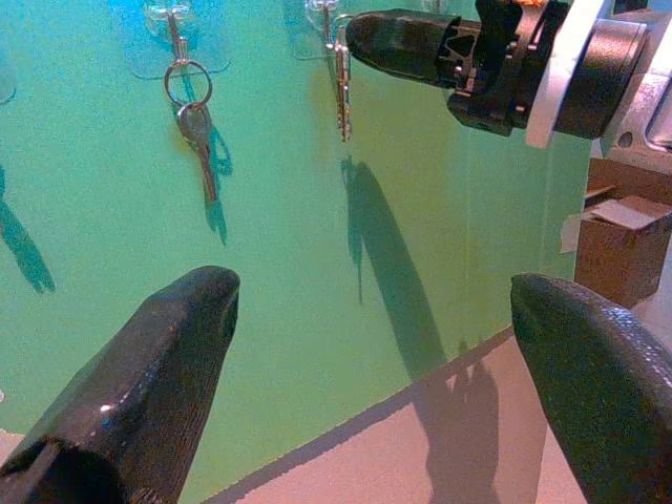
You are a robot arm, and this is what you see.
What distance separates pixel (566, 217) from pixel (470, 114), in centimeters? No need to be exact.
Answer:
Somewhere around 33 centimeters.
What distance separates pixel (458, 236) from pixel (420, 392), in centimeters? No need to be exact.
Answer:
Somewhere around 16 centimeters.
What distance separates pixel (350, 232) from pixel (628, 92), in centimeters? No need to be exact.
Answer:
Somewhere around 18 centimeters.
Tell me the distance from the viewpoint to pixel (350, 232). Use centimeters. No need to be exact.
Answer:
Approximately 30 centimeters.
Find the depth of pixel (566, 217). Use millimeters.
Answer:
It's about 462 millimeters away.
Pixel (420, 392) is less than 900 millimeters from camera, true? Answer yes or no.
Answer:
yes
